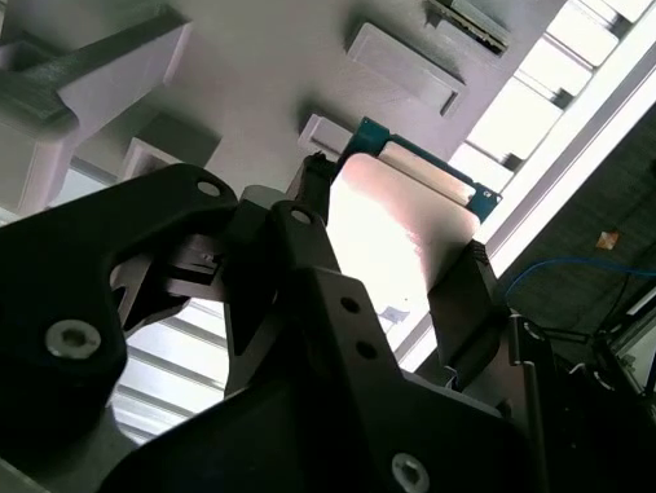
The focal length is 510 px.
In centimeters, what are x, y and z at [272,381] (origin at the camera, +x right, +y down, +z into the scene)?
(-0.9, 2.1, 7.9)

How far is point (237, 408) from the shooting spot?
70 mm

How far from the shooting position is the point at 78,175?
0.948 feet

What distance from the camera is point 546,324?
1.34 meters

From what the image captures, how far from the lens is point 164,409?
38.4cm

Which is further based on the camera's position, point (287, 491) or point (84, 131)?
point (84, 131)

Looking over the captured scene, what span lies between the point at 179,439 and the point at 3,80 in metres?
0.11

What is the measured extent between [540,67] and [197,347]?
0.883ft

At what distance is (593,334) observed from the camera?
1223mm

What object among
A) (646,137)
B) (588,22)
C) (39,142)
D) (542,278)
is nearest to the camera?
(39,142)

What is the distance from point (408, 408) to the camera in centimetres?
7.4

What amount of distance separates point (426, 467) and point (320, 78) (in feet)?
0.70

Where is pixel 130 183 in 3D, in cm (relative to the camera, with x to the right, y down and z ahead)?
(-3.9, -1.2, 10.3)

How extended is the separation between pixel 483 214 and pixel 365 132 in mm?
44

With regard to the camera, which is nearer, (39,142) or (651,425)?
(651,425)

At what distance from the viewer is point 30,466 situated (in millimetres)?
61

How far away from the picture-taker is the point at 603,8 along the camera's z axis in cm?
23.5

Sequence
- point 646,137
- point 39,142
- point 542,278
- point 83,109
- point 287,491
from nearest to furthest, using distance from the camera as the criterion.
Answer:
point 287,491 → point 39,142 → point 83,109 → point 646,137 → point 542,278

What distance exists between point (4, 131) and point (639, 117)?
0.28 m

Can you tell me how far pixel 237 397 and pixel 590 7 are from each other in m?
0.25

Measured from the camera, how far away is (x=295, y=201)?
12.0 centimetres

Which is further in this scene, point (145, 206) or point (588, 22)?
point (588, 22)

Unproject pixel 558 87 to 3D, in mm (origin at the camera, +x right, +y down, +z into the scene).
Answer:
(116, -80, 254)
